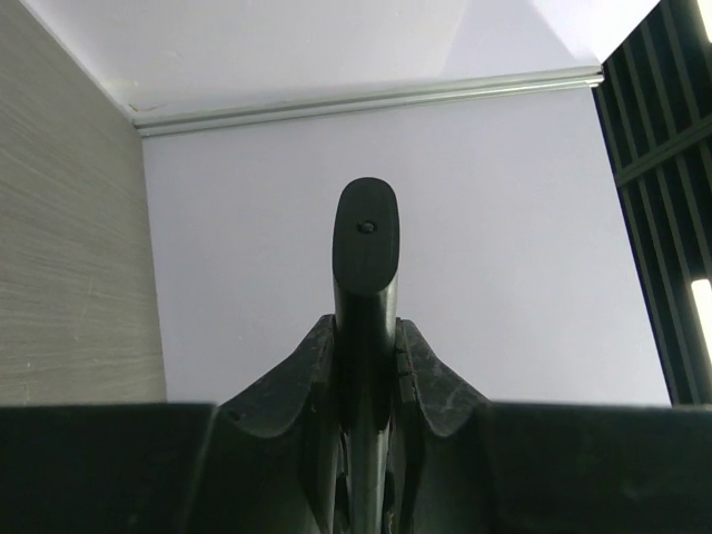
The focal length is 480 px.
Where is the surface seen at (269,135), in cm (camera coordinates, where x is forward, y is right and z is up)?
(95.1, -16.9, 25.9)

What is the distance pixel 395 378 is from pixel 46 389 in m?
0.515

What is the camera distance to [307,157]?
948 mm

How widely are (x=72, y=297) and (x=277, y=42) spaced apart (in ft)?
1.530

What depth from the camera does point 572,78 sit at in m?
0.991

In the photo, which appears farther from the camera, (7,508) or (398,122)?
(398,122)

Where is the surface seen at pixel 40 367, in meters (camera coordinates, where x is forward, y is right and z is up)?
(0.489, -0.317, -0.101)

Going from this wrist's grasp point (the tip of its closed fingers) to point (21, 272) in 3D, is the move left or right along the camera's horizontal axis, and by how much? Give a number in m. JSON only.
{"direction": "left", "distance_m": 0.331}

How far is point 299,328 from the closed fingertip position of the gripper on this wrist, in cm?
75.6

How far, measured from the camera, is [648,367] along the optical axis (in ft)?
3.028

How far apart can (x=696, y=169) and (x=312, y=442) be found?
2.836 metres

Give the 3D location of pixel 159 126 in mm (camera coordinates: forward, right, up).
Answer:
(911, -368, 264)

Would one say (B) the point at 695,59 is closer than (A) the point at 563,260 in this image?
No

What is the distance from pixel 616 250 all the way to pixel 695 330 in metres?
1.826

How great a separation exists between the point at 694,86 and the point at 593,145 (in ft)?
6.242

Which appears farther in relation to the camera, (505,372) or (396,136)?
(396,136)

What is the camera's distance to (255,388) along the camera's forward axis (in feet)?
0.293

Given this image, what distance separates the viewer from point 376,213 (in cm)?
10.4

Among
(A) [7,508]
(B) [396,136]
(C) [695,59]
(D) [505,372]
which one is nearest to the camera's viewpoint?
(A) [7,508]

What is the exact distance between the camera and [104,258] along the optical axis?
67.0 centimetres

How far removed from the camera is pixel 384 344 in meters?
0.105

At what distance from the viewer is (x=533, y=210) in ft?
3.150

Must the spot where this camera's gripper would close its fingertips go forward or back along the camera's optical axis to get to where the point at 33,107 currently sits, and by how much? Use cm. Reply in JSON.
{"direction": "forward", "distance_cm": 40.0}

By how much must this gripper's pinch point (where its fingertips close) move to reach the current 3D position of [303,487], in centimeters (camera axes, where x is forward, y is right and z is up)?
(-8.8, -0.9, -0.9)

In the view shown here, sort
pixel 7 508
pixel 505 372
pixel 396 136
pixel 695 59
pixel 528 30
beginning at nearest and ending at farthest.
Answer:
pixel 7 508 → pixel 528 30 → pixel 505 372 → pixel 396 136 → pixel 695 59

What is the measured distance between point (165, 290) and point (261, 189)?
0.258m

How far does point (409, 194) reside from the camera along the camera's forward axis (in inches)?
37.38
